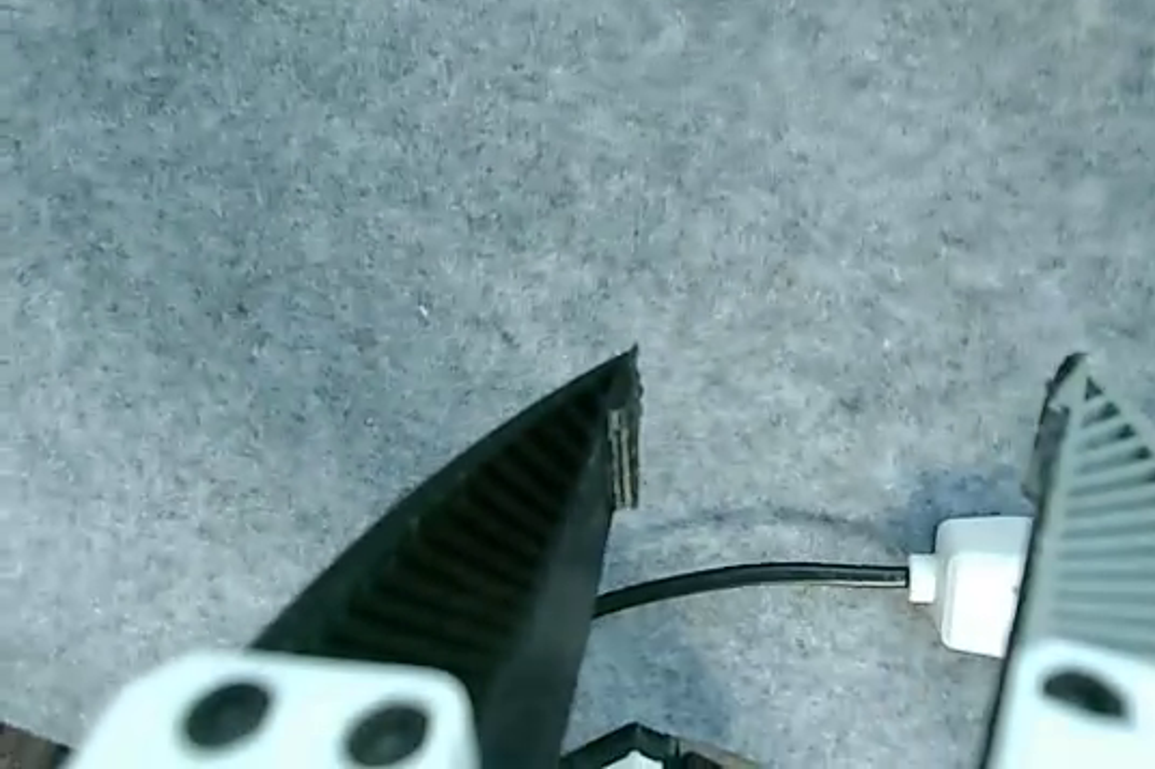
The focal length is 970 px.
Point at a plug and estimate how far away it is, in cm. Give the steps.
Location: (970, 576)
Endpoints: (953, 649), (974, 517)
Size in pixels = √((974 − 953)² + (649 − 517)²) = 134 px
True size ≈ 3.2 cm
Depth = focal length × true size ÷ size in pixels = 970 × 3.2 ÷ 134 = 23.2 cm
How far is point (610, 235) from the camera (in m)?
0.248
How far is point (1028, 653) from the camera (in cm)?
7.7
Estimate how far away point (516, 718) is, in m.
0.087
